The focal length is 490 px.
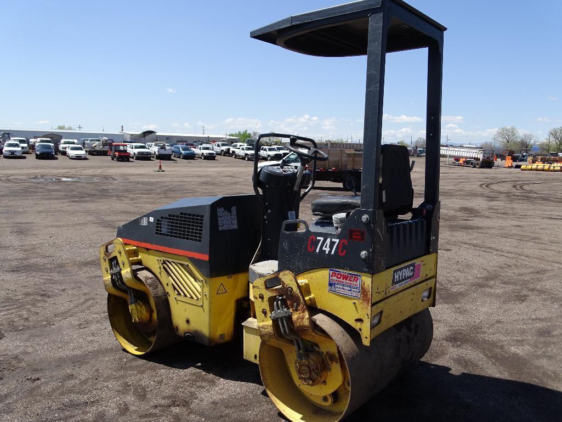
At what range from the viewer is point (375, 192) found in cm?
328

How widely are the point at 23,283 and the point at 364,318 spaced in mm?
6135

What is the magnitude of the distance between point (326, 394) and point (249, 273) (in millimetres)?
1208

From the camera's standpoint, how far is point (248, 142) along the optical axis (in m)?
65.2

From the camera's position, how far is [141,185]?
2314cm

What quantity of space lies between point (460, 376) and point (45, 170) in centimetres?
3035

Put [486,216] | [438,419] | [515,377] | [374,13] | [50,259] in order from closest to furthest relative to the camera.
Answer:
1. [374,13]
2. [438,419]
3. [515,377]
4. [50,259]
5. [486,216]

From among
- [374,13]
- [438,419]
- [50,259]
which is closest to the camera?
[374,13]

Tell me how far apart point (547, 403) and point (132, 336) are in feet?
13.5

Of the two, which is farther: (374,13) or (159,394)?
(159,394)

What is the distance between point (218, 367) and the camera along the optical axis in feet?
15.8

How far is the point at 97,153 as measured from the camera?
167ft

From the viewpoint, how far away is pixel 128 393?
4.30 m

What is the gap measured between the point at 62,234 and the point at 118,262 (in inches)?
273

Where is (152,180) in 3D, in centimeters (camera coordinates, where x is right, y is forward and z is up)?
(-666, 2555, 157)

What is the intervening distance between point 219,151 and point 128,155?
17.5 m

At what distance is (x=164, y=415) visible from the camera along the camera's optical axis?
3.94 m

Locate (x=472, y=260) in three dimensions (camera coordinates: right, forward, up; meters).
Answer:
(3.75, 9.63, -0.97)

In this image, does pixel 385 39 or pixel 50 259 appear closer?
pixel 385 39

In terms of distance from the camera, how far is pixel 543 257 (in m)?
10.0

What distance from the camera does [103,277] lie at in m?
5.36

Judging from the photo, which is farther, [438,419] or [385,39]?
[438,419]

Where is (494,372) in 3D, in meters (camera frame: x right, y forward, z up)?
(2.15, 4.95, -1.62)
